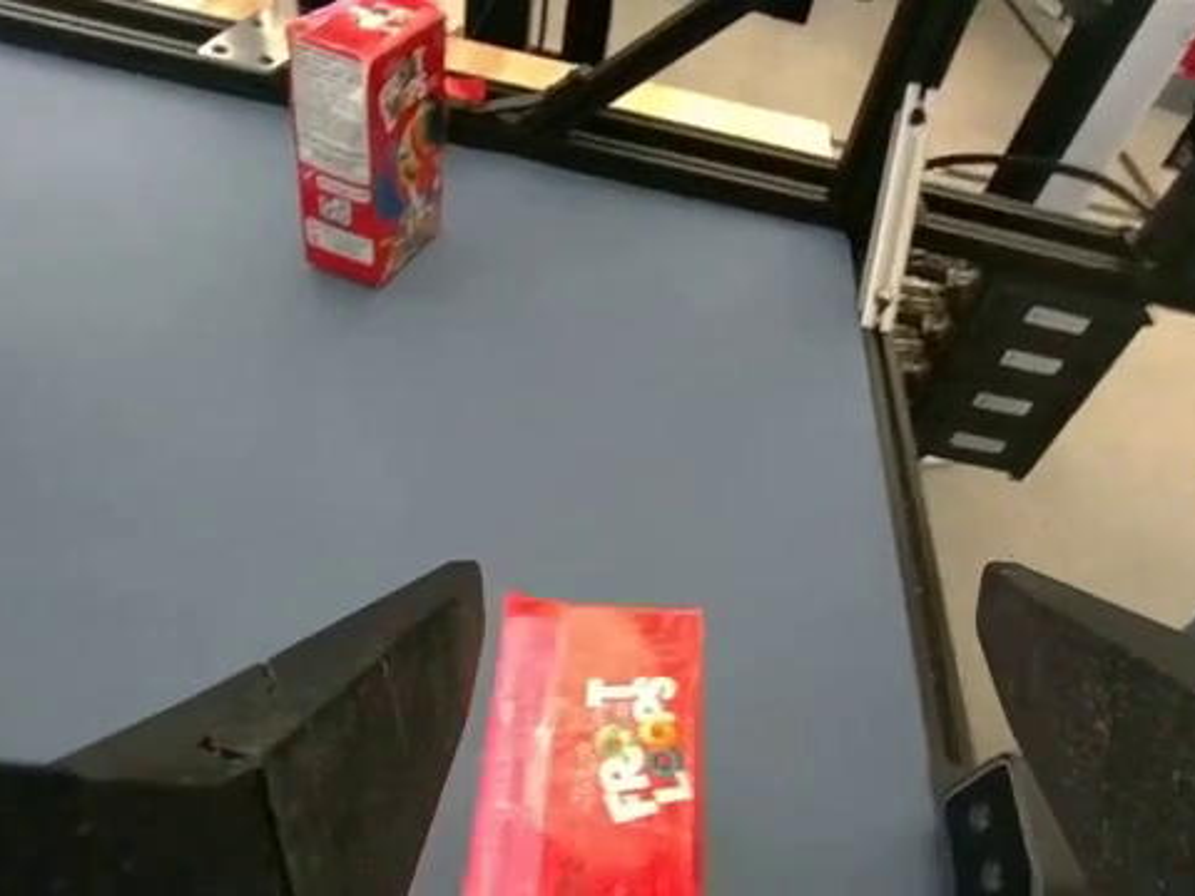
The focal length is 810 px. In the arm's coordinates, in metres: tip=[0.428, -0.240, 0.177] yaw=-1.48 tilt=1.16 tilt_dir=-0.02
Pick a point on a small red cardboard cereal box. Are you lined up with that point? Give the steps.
Small red cardboard cereal box: at (591, 807)
Going straight down, the gripper lands at: (643, 772)
Gap right in the image ≈ -0.010 m
Gap up in the image ≈ -0.007 m
Image right, in the arm's axes = (cos(yaw), sin(yaw)) = (cos(-1.48), sin(-1.48)) = (0.091, -0.996)
Image up, in the arm's axes = (-sin(yaw), cos(yaw)) = (0.996, 0.091)
Move = gap right × image right + gap up × image up = -0.010 × (0.091, -0.996) + (-0.007) × (0.996, 0.091) = (-0.008, 0.009) m
Target = tip + move = (0.428, -0.240) + (-0.008, 0.009) = (0.420, -0.231) m
Distance to move = √((-0.008)² + 0.009²) = 0.012 m
Lined up (within 0.02 m)? 0.012 < 0.02, so yes
